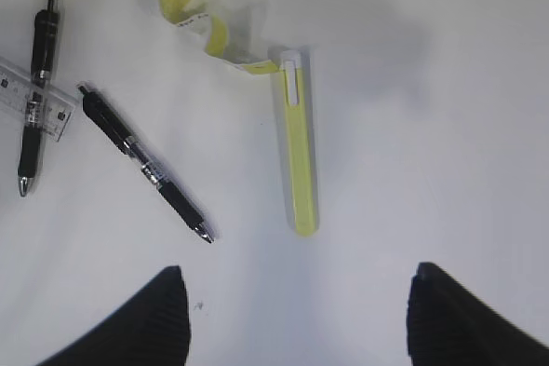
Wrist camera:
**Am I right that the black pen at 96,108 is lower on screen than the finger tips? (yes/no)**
no

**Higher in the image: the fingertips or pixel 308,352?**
the fingertips

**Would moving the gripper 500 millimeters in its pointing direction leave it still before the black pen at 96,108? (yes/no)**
no

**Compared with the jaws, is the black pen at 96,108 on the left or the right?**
left

